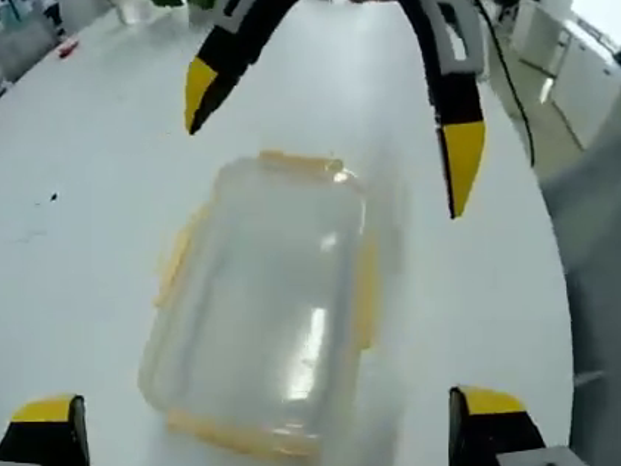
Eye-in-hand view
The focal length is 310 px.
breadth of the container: 169 mm
